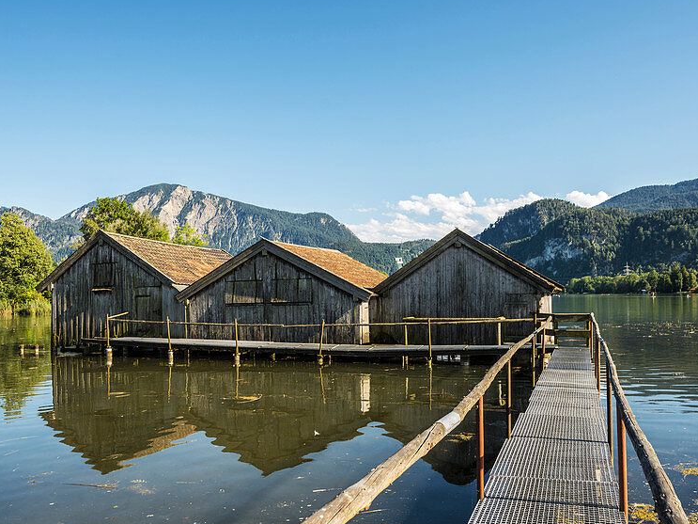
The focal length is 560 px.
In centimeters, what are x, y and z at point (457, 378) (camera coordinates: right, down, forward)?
(401, 435, 2057)

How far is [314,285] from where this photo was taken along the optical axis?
2677 cm

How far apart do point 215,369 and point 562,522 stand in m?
20.3

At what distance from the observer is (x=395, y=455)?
4.80 meters

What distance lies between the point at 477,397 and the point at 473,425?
7.02 metres

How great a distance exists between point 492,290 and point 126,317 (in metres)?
19.3

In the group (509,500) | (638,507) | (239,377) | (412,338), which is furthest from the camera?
(412,338)

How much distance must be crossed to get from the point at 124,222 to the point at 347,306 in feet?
127

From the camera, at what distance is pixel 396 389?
18494mm

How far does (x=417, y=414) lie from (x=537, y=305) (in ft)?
37.8

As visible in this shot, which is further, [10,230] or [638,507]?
[10,230]

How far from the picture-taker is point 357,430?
13109mm

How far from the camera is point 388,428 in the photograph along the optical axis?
13313 millimetres

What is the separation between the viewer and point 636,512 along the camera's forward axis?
312 inches

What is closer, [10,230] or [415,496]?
[415,496]

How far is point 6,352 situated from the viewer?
3136 cm

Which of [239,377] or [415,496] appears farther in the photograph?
[239,377]

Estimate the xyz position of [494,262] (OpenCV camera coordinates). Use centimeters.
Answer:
(649, 4, 2500)

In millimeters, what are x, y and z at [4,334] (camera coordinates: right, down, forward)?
(-26680, 5662, 43091)

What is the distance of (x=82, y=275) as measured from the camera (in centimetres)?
3133

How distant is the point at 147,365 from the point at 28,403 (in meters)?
9.15

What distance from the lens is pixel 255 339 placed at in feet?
90.9

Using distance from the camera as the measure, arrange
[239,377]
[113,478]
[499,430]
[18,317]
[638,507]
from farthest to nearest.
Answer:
[18,317] → [239,377] → [499,430] → [113,478] → [638,507]
